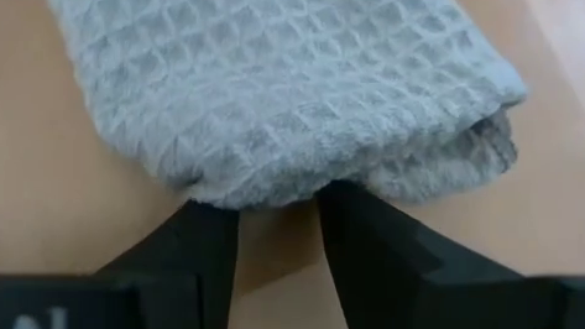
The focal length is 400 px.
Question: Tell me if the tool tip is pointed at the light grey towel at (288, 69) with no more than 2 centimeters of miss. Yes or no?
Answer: No.

